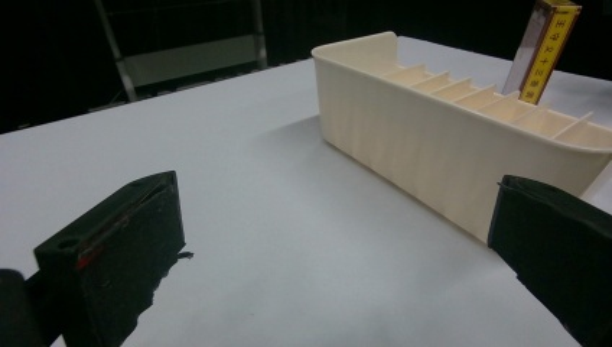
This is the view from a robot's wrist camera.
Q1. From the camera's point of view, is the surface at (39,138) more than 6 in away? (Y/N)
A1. Y

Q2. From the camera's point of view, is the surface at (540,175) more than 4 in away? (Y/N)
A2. Y

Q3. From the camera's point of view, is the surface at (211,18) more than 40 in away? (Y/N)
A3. Y

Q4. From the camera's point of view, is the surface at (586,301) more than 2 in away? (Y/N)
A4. Y

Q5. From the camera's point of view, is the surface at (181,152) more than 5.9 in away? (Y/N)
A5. Y

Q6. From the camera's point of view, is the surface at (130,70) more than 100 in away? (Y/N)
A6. N

